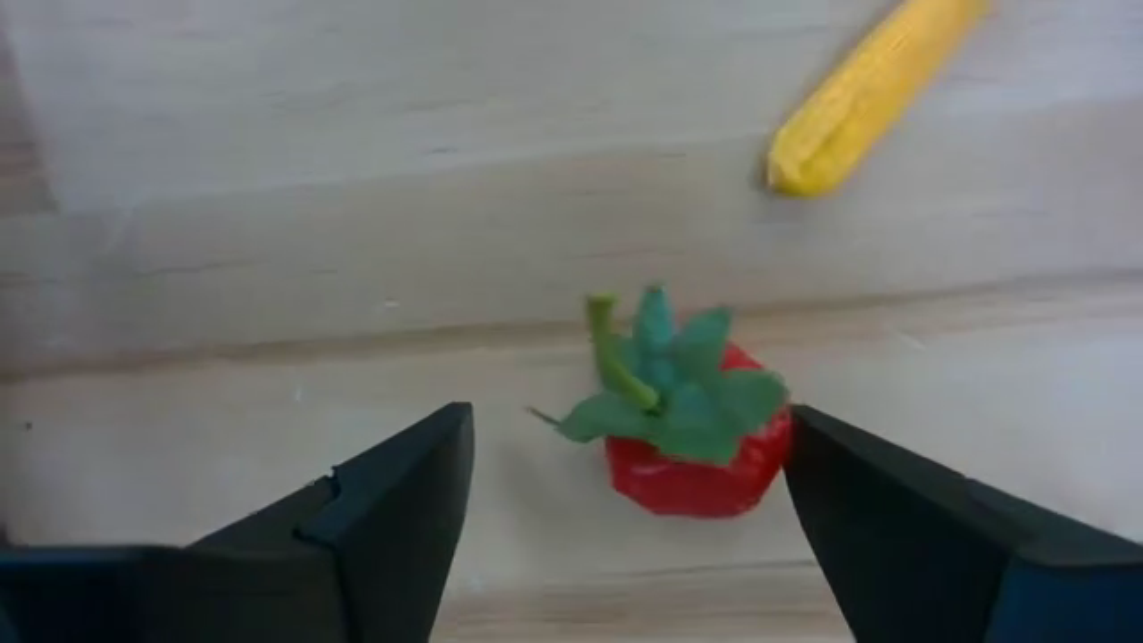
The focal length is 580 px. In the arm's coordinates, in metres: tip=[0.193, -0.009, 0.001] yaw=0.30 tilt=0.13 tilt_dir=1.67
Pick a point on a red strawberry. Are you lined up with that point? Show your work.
Red strawberry: at (693, 445)
Going straight down, the gripper lands at: (629, 427)
Error right in the image ≈ 0.009 m
Error up in the image ≈ 0.005 m (measured parallel to the ground, though from here the point appears below the landing spot)
Image right, in the arm's axes = (cos(yaw), sin(yaw)) = (cos(0.30), sin(0.30)) = (0.955, 0.296)
Image up, in the arm's axes = (-sin(yaw), cos(yaw)) = (-0.296, 0.955)
Move = error right · image right + error up · image up = 0.009 · (0.955, 0.296) + 0.005 · (-0.296, 0.955) = (0.007, 0.007) m
New position = tip + move = (0.193, -0.009) + (0.007, 0.007) = (0.200, -0.002) m
Distance to move = √(0.007² + 0.007²) = 0.010 m
Lined up (within 0.02 m)? 0.010 < 0.02, so yes
